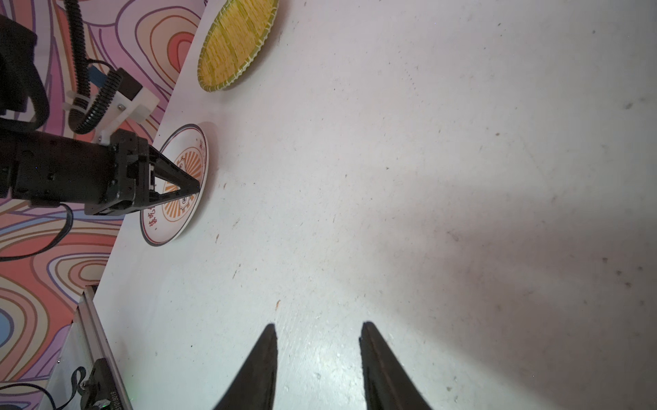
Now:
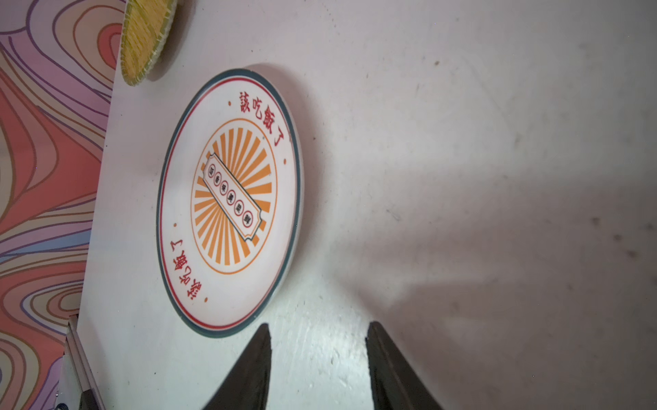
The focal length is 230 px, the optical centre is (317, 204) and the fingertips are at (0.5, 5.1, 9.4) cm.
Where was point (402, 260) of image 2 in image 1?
[458, 270]
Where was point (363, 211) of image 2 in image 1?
[427, 230]
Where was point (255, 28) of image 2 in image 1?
[340, 72]
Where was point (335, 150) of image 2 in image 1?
[406, 180]
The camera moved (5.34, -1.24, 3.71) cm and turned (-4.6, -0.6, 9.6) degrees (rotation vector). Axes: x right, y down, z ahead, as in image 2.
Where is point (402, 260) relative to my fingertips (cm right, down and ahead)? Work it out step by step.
In image 1: (458, 270)
Lens distortion: small
Corrected for the turn = (458, 270) rotated by (4.6, 0.6, -9.6) degrees = (467, 227)
Parallax in x = 467 - 402 = 65 px
Pixels from centre = 467 - 317 = 150 px
Depth = (focal length * move right - pixels from centre * move ahead) / parallax = (230 * 5.34 - 150 * 3.71) / 65 = (1228.2 - 556.5) / 65 = 671.7 / 65 = 10.3 cm
Right of the camera ~ 3.9 cm
Down from the camera ~ 2.3 cm
From the fingertips = (right, down, depth) - fingertips = (3.9, 2.3, 10.3) - (0.5, 5.1, 9.4) = (3.4, -2.8, 0.9) cm
Between the fingers? no
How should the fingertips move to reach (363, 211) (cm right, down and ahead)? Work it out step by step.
In image 1: (427, 230)
Lens distortion: small
Corrected for the turn = (427, 230) rotated by (4.6, 0.6, -9.6) degrees = (431, 193)
Parallax in x = 431 - 363 = 68 px
Pixels from centre = 431 - 317 = 114 px
Depth = (focal length * move right - pixels from centre * move ahead) / parallax = (230 * 5.34 - 114 * 3.71) / 68 = (1228.2 - 422.94) / 68 = 805.26 / 68 = 11.8 cm
Right of the camera = (x - centre x) * depth / focal length = (363 - 317) * 11.8 / 230 = 2.4 cm
Down from the camera = (y - centre y) * depth / focal length = (211 - 204) * 11.8 / 230 = 0.4 cm
From the fingertips = (right, down, depth) - fingertips = (2.4, 0.4, 11.8) - (0.5, 5.1, 9.4) = (1.9, -4.7, 2.4) cm
Between the fingers? no
